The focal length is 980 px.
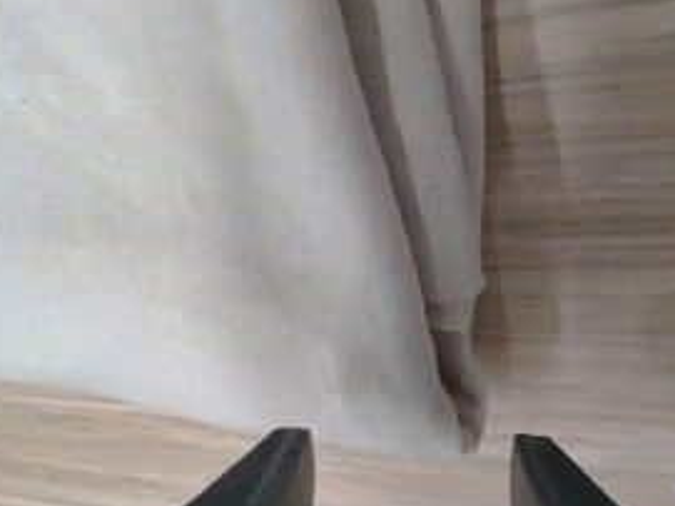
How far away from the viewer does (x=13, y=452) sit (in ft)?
0.88

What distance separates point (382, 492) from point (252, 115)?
0.308ft

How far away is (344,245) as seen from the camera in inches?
5.64

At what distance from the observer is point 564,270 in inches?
6.26

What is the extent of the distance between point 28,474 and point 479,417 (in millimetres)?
155

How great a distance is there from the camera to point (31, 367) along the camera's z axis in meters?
0.19

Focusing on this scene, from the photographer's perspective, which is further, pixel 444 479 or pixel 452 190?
pixel 444 479

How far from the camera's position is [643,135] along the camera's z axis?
14.4 centimetres

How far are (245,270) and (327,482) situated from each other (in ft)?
0.24

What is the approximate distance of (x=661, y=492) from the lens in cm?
16.6

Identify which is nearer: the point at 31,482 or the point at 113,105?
the point at 113,105

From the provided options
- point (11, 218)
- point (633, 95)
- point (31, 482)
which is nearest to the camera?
point (633, 95)

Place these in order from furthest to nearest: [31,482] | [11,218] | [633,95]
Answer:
[31,482]
[11,218]
[633,95]

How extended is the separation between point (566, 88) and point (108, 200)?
0.245ft

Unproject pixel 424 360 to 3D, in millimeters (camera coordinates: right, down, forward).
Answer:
(13, 17, 149)

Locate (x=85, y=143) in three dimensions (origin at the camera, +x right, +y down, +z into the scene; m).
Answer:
(-0.039, -0.017, 0.160)

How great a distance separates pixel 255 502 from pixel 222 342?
5.5 cm

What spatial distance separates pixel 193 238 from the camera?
0.16 m

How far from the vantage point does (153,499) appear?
245 mm

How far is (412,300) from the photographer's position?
14.5 centimetres

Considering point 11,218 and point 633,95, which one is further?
point 11,218

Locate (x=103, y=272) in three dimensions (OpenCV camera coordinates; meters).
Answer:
(-0.039, 0.004, 0.168)

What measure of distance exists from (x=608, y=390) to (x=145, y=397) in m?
0.08
